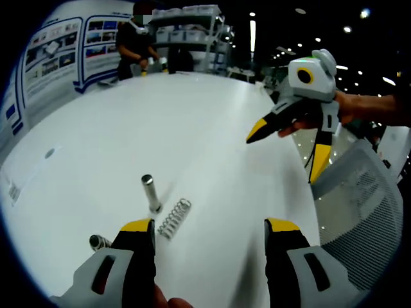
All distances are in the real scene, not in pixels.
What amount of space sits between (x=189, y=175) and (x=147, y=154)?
8.6 cm

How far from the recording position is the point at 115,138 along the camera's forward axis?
0.802 feet

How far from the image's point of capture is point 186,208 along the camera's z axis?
16.0cm

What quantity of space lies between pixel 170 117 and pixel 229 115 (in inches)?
7.08

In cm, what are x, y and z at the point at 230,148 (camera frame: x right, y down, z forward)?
(4.7, -1.8, 27.2)

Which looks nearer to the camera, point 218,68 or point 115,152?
point 115,152

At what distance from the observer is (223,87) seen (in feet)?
2.54

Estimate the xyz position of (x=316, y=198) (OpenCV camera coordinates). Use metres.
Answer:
(0.227, 0.087, 0.209)

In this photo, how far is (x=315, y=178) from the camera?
0.352 feet

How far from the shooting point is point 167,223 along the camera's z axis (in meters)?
0.14

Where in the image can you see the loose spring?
[175,217]

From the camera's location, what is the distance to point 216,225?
0.486 feet

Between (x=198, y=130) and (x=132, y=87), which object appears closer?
(x=198, y=130)

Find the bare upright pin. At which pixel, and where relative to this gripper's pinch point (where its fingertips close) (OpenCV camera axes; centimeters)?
(150, 191), offset (-5.9, -2.5, 0.5)

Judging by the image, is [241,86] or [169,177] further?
[241,86]

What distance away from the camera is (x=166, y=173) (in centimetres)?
19.8

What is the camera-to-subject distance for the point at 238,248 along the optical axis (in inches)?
5.01

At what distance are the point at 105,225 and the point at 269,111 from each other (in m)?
0.66

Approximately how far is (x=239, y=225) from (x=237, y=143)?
0.18 m
